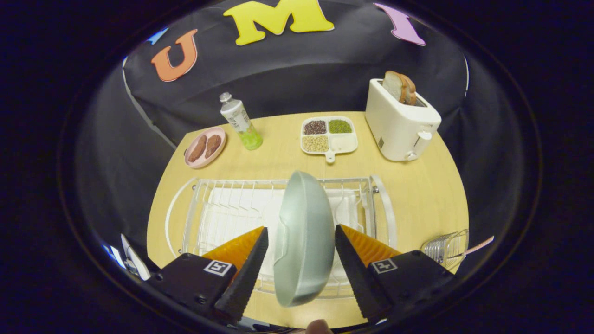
(1) How far from the white four-part tray at pixel column 328, row 134 is the surface at column 349, row 122?
A. 18.7 centimeters
B. 10.7 centimeters
Solution: B. 10.7 centimeters
(2) Please tell me whether the surface at column 349, row 122 or the surface at column 251, row 210 is farther from the camera.
A. the surface at column 251, row 210
B. the surface at column 349, row 122
Solution: B. the surface at column 349, row 122
(3) farther from camera: the white four-part tray at pixel column 328, row 134 or the surface at column 278, row 95?
A. the surface at column 278, row 95
B. the white four-part tray at pixel column 328, row 134
Solution: A. the surface at column 278, row 95
(4) For this image, determine the depth of the surface at column 206, row 163.
A. 69.5 centimeters
B. 45.2 centimeters
C. 19.1 centimeters
D. 29.4 centimeters
Solution: B. 45.2 centimeters
(5) Report the point-to-point distance between the surface at column 181, row 192 and the surface at column 205, row 167.
A. 14.9 centimeters
B. 33.4 centimeters
C. 22.3 centimeters
D. 10.0 centimeters
Solution: A. 14.9 centimeters
(6) What's the camera depth reading for the surface at column 205, row 167?
A. 46.6 centimeters
B. 94.5 centimeters
Solution: A. 46.6 centimeters
